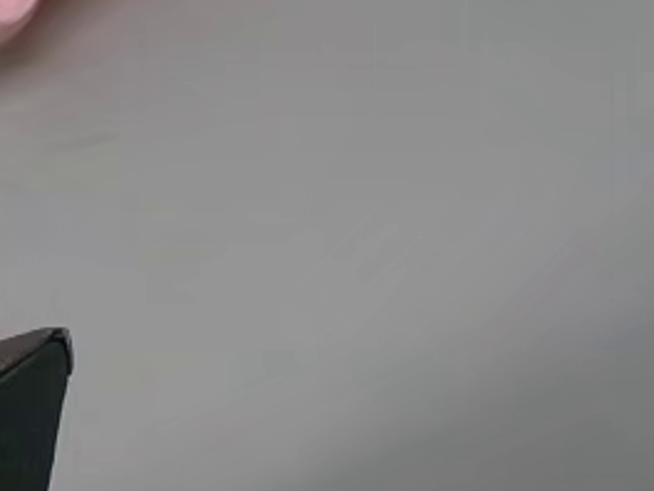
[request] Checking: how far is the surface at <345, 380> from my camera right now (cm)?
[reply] 18.9 cm
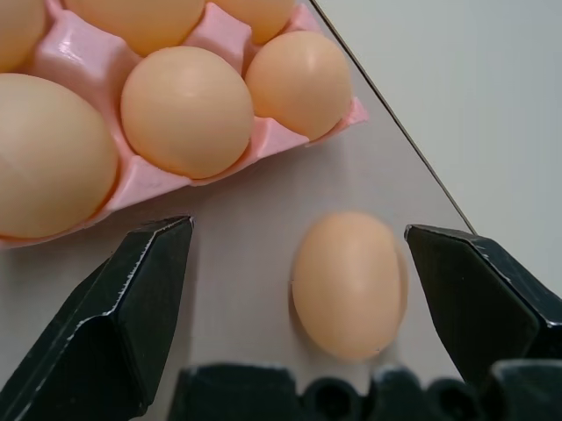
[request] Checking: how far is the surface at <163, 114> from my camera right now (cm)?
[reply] 8.9 cm
